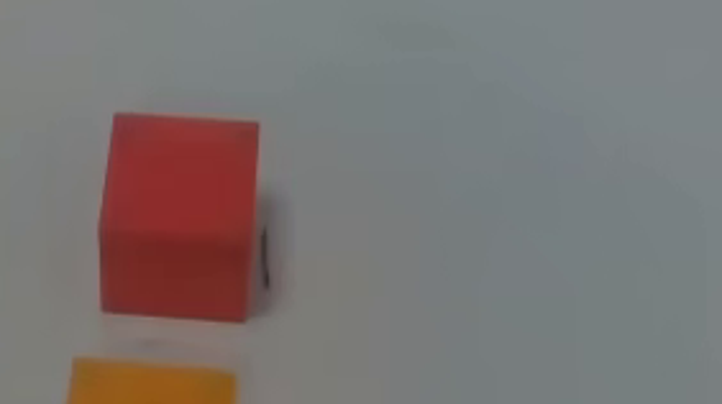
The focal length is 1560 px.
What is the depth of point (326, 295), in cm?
44.5
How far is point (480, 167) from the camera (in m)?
0.479
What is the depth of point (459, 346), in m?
0.436
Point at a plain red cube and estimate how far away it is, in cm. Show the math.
Position in the image: (180, 198)
Edge pixels: (172, 315), (185, 119)
Size in pixels = √((185 - 172)² + (315 - 119)²) = 196 px
True size ≈ 5.4 cm
Distance = focal length · true size / size in pixels = 1560 · 5.4 / 196 = 43.0 cm
